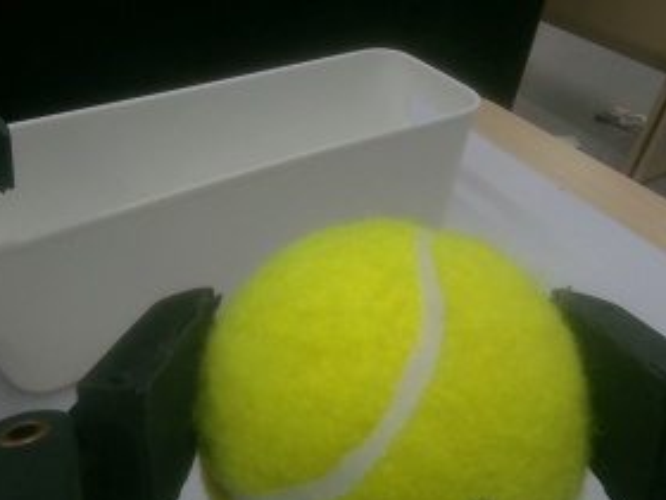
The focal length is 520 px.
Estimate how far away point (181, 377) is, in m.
0.076
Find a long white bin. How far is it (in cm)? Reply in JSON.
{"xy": [189, 203], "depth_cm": 22.0}
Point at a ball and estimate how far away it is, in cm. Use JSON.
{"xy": [391, 394], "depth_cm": 6.6}
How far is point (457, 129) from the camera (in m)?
0.284
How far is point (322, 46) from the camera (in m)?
1.418
